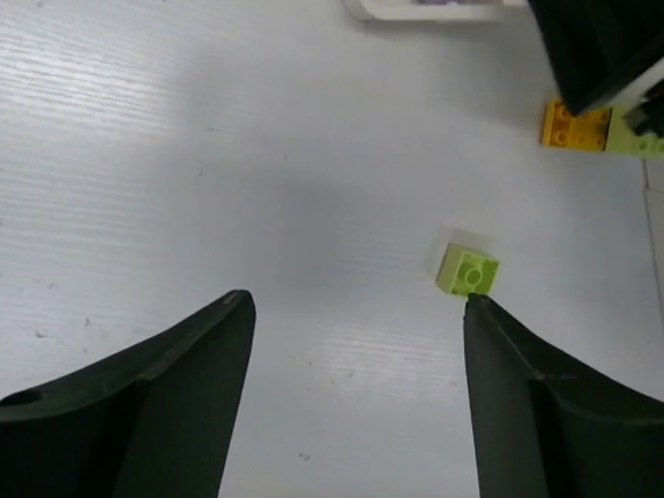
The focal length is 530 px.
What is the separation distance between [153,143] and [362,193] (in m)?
0.128

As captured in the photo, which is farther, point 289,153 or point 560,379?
point 289,153

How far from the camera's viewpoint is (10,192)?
0.295 m

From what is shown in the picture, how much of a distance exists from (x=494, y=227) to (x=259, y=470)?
239 mm

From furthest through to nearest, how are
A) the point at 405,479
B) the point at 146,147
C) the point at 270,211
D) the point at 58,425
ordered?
1. the point at 405,479
2. the point at 270,211
3. the point at 146,147
4. the point at 58,425

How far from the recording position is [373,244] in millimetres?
354

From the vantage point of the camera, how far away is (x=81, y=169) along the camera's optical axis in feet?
0.987

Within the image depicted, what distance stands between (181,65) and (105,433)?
10.36 inches

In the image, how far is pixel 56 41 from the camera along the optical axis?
0.927 ft

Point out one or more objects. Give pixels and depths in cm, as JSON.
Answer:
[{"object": "white table", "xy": [142, 119], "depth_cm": 30.2}]

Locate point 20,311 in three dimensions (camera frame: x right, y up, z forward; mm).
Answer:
(-176, -35, 312)

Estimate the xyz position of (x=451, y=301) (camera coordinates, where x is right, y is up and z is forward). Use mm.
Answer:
(87, -38, 380)

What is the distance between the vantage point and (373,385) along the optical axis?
382mm

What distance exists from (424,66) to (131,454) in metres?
0.303

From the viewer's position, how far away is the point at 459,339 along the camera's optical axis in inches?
15.35

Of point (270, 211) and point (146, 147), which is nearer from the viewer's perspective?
point (146, 147)

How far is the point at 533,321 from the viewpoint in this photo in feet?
1.323

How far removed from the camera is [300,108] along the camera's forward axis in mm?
320
